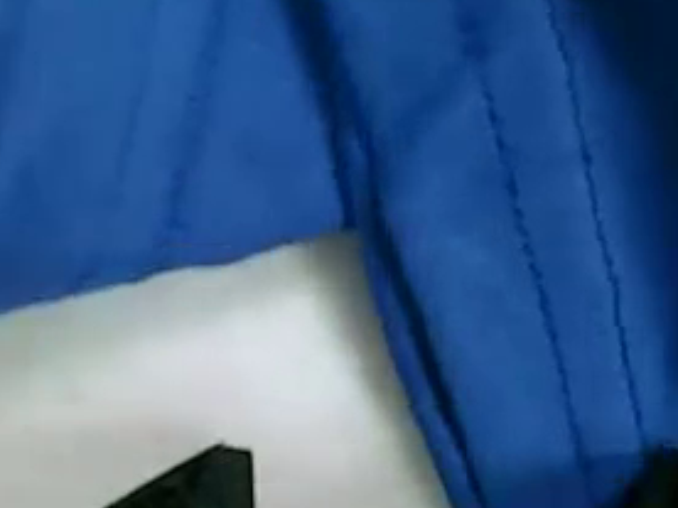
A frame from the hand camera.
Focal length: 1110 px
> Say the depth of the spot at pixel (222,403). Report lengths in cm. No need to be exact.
13 cm
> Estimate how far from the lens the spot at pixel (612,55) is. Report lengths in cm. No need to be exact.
12 cm
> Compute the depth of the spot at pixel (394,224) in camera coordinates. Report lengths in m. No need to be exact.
0.12 m
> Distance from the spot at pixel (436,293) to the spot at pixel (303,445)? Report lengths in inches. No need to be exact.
1 in
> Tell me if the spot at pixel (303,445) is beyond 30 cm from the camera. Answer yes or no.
no
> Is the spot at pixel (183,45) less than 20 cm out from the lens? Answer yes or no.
yes
